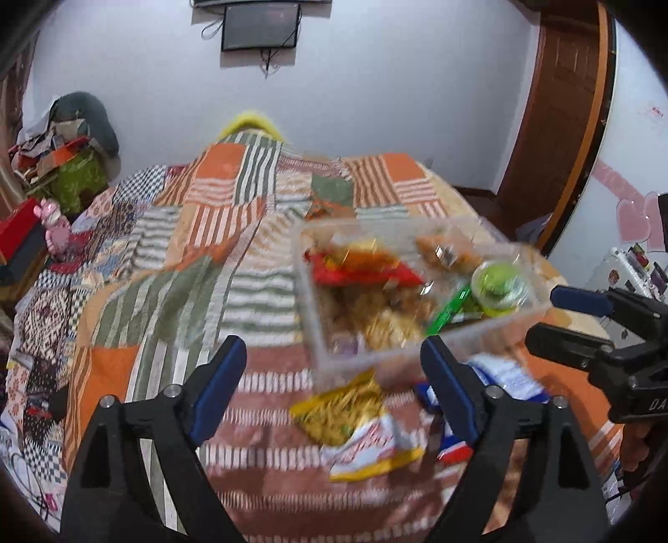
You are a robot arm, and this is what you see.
A string stretched from the surface at (271, 328) to the surface at (183, 395) would measure 0.184 m.
Of the surface at (271, 328) and the surface at (358, 275), the camera is closer to the surface at (358, 275).
The surface at (369, 412) appears at a camera distance of 0.156 m.
Relative to the camera, the surface at (435, 180) sits at a depth of 0.641 m.
